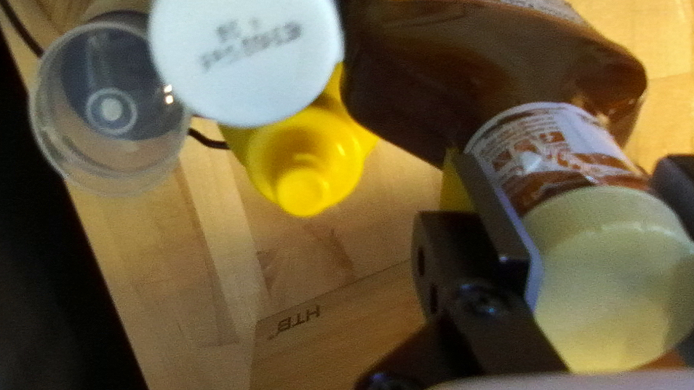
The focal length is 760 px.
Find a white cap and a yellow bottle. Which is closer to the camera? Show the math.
White cap: pixel (244, 16), depth ≈ 16.1 cm
Yellow bottle: pixel (301, 155), depth ≈ 24.3 cm
Depths: 16.1 < 24.3
Closer to the camera: white cap
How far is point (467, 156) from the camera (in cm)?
14.9
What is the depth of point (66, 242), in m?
0.761
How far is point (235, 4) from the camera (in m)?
0.160
